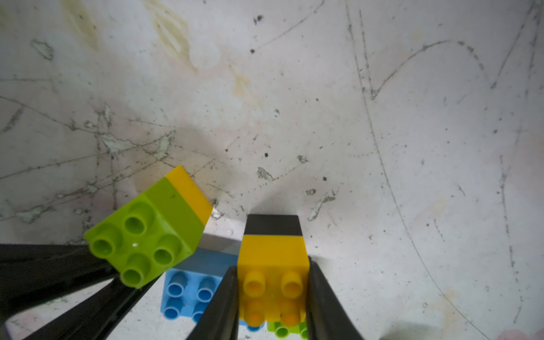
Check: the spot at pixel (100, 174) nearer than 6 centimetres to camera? no
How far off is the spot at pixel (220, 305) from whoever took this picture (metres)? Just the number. 0.069
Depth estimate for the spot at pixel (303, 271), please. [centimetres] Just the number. 8.3
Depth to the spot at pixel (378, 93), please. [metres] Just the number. 0.107
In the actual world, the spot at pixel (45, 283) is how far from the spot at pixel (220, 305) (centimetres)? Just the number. 6.2
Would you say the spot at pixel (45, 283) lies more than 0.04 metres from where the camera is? yes
